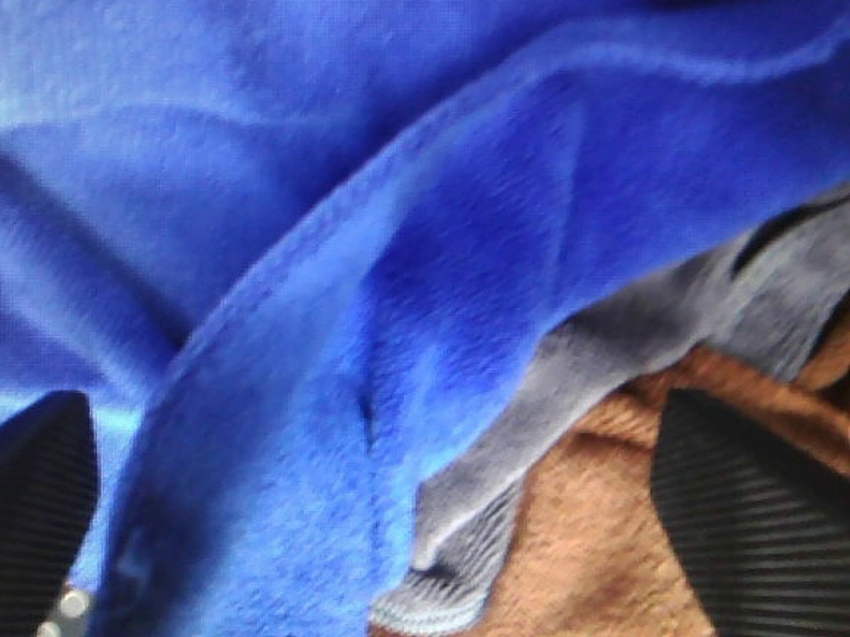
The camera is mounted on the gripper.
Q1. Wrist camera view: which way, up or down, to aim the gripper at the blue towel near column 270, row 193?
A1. Go up.

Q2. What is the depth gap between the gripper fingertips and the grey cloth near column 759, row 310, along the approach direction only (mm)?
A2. Still 17 mm.

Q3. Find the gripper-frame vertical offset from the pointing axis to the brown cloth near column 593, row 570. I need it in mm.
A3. Jog 37 mm down.

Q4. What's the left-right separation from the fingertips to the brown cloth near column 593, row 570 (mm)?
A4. Roughly 43 mm right.

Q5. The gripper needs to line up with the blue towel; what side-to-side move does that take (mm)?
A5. Just about 18 mm left.

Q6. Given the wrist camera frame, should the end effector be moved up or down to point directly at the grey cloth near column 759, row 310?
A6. In the picture, up.

